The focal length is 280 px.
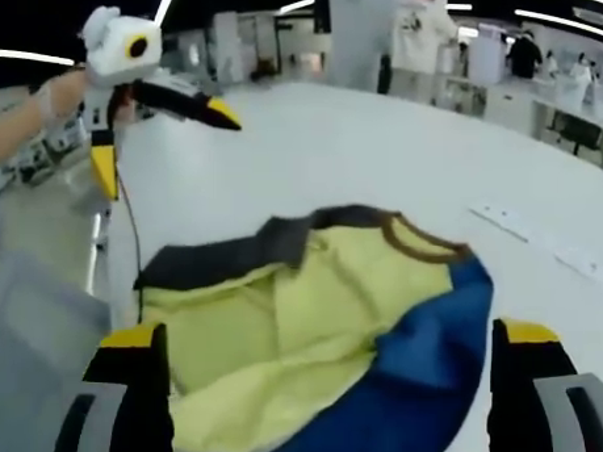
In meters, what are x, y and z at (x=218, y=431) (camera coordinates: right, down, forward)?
(-0.072, 0.169, 0.176)

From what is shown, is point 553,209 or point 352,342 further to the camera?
point 553,209

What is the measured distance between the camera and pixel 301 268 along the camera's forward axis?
0.347m

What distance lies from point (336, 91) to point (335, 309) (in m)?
1.358

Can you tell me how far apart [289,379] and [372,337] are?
0.288ft

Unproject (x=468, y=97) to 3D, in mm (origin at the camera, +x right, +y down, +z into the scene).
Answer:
(2040, -1564, 2730)

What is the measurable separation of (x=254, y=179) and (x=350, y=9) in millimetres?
2996

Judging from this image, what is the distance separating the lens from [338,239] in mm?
385

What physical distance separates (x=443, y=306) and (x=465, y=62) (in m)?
2.657

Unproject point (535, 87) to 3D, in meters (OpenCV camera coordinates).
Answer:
(2.214, -1.294, 1.711)

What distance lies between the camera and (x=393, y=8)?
1.995 meters

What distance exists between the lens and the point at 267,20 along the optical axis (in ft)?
16.962

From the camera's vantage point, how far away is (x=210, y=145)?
81.6cm

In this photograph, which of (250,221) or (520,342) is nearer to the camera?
(520,342)

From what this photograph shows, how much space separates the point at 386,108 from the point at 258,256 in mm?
919

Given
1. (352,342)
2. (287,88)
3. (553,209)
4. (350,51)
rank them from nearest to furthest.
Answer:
(352,342) < (553,209) < (287,88) < (350,51)

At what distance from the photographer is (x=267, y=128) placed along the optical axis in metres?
0.893

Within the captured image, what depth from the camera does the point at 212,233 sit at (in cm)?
44.4

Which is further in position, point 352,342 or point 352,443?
point 352,342

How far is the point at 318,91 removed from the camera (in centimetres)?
141.4

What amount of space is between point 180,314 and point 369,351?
8.64 inches

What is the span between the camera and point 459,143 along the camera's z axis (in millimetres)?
657

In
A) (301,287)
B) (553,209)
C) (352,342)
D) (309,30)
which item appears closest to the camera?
(352,342)
